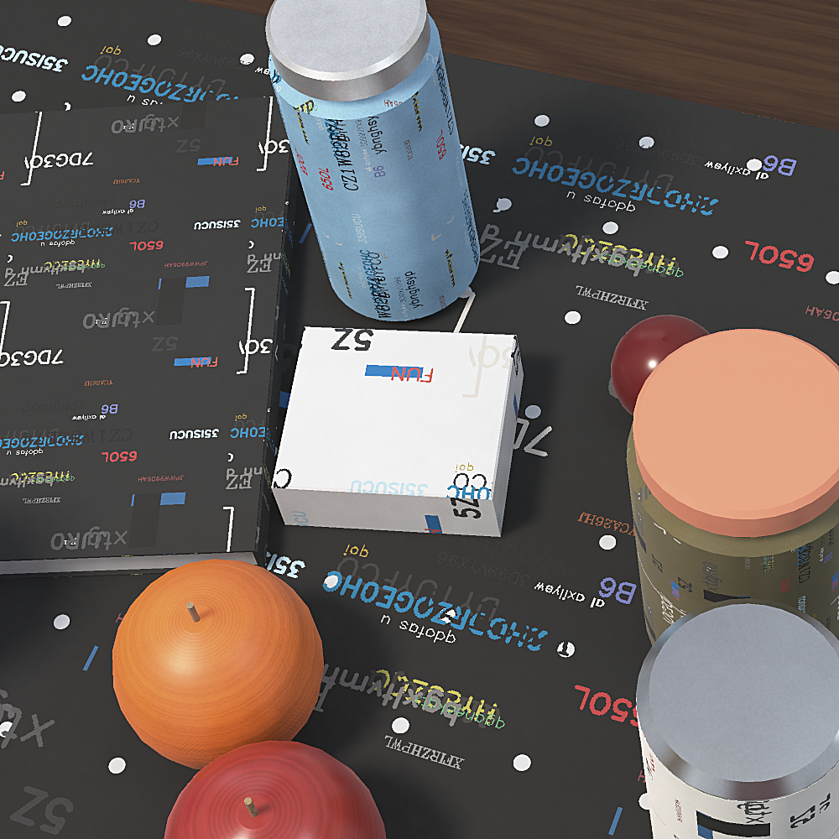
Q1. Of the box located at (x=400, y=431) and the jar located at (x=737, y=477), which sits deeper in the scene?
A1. The box, by depth.

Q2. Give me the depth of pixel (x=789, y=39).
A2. 1910 millimeters, roughly.

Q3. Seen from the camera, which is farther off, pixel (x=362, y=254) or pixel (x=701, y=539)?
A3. Pixel (x=362, y=254) is further away.

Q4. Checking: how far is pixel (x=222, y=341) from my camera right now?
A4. Roughly 876 millimeters from the viewpoint.

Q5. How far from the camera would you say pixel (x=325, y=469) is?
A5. I'd estimate 819 millimeters.

